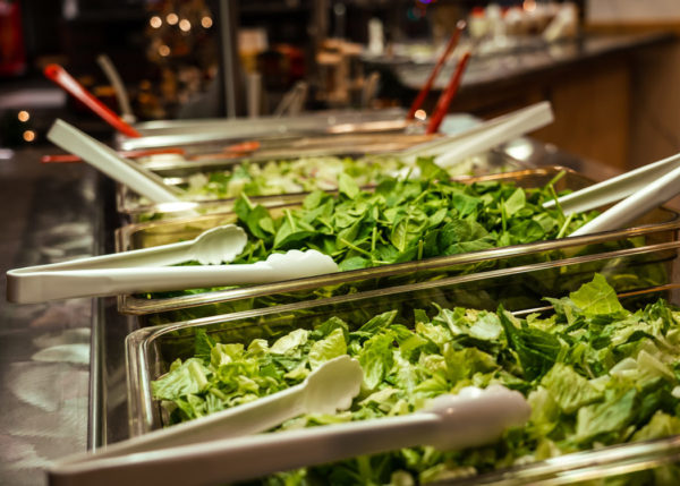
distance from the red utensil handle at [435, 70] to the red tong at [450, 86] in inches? My estimate is 3 inches.
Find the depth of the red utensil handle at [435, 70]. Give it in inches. Looks like 47 inches.
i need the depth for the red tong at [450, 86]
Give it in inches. 44 inches from the camera.
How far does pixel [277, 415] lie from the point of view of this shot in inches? Its depth is about 24 inches.
